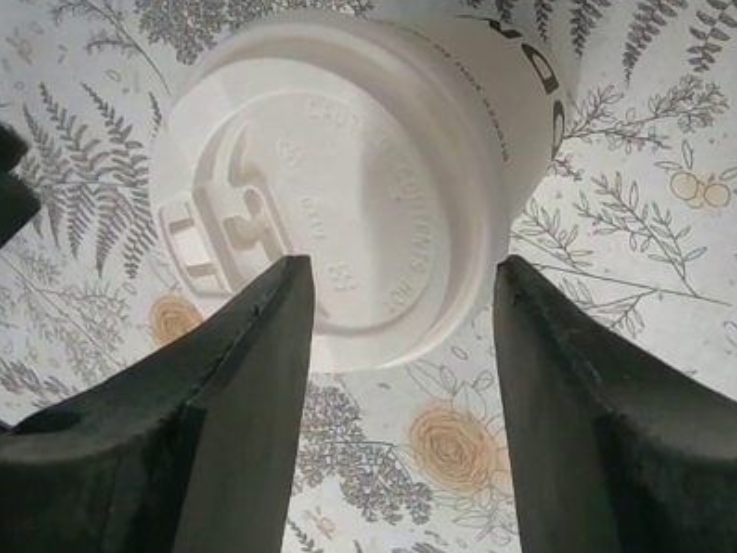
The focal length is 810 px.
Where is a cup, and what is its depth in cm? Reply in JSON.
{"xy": [361, 136], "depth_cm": 17.0}
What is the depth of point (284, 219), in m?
0.188
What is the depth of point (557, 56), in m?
0.273
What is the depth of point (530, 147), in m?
0.208
